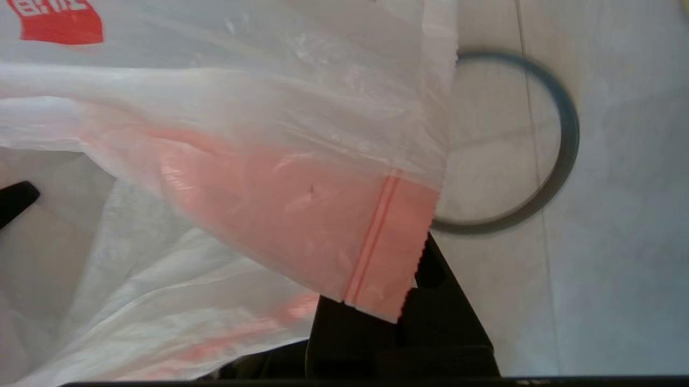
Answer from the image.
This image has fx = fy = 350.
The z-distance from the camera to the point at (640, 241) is 48 centimetres.
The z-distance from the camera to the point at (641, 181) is 45 centimetres.
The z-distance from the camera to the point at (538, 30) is 40 centimetres.
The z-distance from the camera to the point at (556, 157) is 45 centimetres.
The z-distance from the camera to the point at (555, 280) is 52 centimetres.
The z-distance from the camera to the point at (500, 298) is 54 centimetres.
